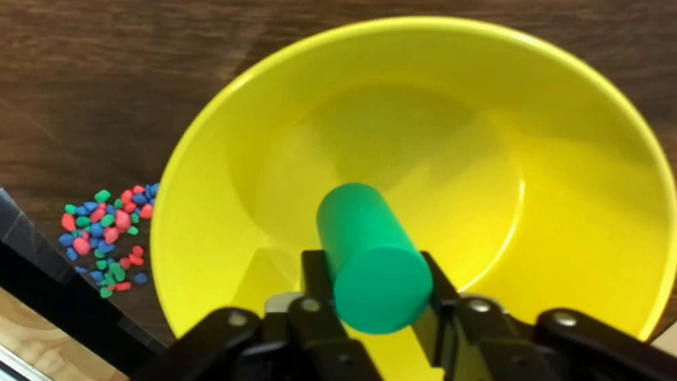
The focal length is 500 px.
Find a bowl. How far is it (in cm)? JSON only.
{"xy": [438, 108], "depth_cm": 20.5}
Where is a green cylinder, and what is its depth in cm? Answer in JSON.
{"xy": [381, 274], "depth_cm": 13.2}
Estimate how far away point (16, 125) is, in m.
0.241
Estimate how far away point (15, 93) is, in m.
0.233
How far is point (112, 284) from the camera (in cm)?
27.8
